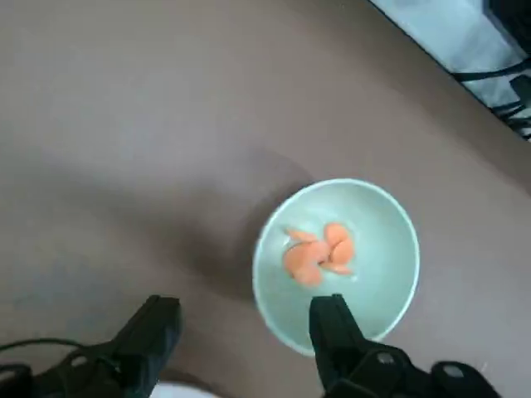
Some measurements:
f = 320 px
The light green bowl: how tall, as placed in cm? Roughly 5.8 cm
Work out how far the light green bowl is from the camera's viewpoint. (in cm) Roughly 24.0 cm
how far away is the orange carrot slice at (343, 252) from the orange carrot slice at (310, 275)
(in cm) Roughly 3.2 cm
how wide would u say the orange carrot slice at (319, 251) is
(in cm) Roughly 1.8 cm
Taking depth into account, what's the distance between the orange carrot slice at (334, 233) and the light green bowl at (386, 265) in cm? Roughly 4.5 cm
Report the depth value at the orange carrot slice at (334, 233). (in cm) Roughly 25.6 cm
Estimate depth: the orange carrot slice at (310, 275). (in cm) Roughly 25.6 cm
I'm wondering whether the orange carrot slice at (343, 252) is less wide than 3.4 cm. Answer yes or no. Yes
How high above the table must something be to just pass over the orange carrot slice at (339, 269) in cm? Roughly 1.6 cm
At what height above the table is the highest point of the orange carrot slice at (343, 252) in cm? Roughly 1.6 cm
